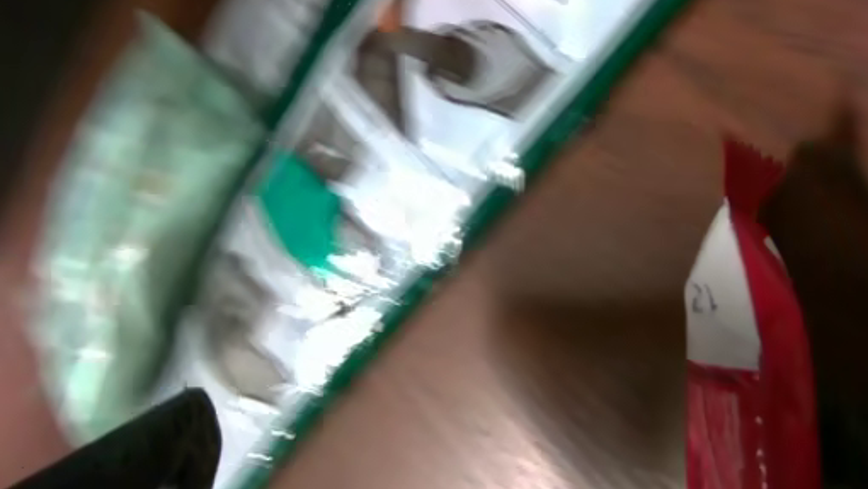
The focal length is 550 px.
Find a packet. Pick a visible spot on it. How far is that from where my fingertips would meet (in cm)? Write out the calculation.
Where the fingertips would meet: pixel (480, 430), depth ≈ 9.5 cm
Packet: pixel (753, 428), depth ≈ 7.3 cm
Ahead = object depth - fingertip depth = 7.3 - 9.5 = -2.2 cm
Right of the fingertips ≈ 3.6 cm
Down from the fingertips ≈ -0.8 cm
Straight-line distance = √(ahead² + right² + down²) = √((-2.2)² + 3.6² + (-0.8)²) = 4.3 cm
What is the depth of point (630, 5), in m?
0.110
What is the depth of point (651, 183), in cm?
11.3
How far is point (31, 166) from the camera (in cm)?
30.7
